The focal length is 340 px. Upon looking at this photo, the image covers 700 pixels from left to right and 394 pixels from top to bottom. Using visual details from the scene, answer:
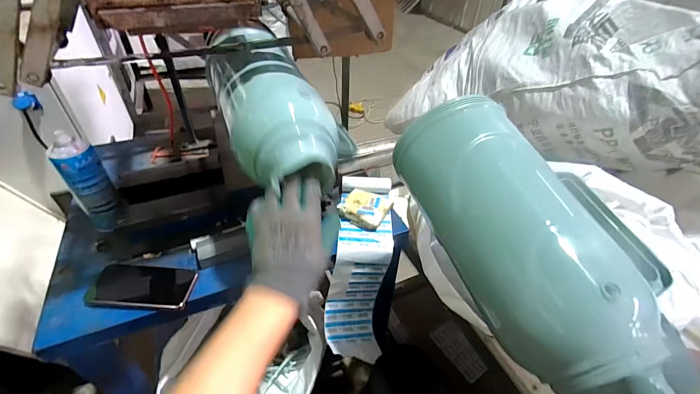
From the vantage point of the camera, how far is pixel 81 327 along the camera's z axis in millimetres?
522

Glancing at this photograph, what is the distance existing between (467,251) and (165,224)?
547 millimetres

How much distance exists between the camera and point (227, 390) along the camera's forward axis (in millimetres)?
300

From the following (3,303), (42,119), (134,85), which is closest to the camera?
(3,303)

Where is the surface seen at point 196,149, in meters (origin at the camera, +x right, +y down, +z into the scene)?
(-0.411, -0.127, 0.900)

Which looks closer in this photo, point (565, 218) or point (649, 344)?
point (649, 344)

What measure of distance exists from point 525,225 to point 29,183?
152.1 cm

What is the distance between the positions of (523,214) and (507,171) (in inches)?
2.14

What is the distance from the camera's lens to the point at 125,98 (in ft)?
5.997

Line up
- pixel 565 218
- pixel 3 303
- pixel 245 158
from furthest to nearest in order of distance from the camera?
1. pixel 3 303
2. pixel 245 158
3. pixel 565 218

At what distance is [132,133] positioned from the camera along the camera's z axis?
1.881m

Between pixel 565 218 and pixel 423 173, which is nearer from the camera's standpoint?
pixel 565 218

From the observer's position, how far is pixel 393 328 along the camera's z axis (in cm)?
108.7

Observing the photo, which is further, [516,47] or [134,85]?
[134,85]

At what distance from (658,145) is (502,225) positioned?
66.0cm

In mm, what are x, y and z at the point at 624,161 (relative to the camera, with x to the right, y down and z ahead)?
(707, -91, 865)

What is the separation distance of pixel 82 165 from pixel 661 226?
99.3 cm

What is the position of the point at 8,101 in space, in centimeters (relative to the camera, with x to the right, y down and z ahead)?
(-105.1, -29.3, 103.4)

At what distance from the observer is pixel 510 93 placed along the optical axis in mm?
953

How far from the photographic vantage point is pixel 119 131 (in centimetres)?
180.9

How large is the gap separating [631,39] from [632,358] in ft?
3.622

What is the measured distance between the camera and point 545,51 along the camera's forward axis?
930 millimetres

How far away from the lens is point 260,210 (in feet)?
1.302
